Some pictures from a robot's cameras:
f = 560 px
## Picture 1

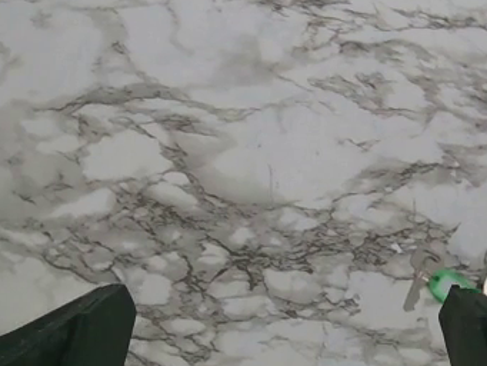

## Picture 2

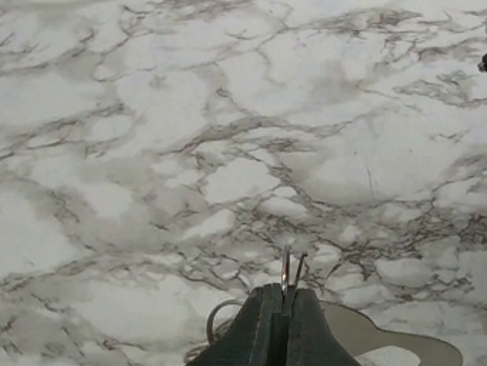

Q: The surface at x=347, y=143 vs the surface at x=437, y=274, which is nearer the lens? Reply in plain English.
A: The surface at x=437, y=274 is closer.
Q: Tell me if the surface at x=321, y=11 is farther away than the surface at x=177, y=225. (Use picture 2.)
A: Yes.
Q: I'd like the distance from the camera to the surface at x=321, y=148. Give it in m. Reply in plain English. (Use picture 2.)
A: It's 0.45 m away.
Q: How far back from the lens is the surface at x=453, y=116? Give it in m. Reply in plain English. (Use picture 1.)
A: Close to 0.46 m.
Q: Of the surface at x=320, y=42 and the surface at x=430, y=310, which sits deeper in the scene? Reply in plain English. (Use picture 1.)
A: I'd go with the surface at x=320, y=42.
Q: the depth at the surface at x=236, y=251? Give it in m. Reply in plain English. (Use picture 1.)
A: 0.38 m from the camera.
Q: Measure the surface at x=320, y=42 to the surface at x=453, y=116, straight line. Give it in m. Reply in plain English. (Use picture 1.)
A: Around 0.13 m.
